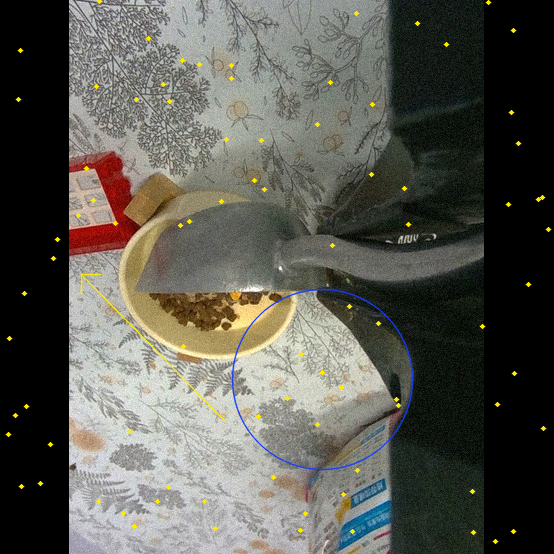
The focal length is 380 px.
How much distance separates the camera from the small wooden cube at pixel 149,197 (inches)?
about 9.5 in

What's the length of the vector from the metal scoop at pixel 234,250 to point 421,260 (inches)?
about 3.0 in

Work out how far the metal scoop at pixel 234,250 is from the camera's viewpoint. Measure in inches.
about 5.8 in

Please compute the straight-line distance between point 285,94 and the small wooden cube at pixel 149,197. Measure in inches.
about 4.5 in

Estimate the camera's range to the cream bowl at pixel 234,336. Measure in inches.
about 12.2 in

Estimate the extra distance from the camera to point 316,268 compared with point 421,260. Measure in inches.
about 2.0 in

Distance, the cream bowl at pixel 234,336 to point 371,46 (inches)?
about 9.1 in

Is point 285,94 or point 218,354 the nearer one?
point 285,94

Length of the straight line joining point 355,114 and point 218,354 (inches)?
about 8.1 in

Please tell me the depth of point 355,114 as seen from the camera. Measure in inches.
about 9.8 in

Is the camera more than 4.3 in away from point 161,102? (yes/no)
yes

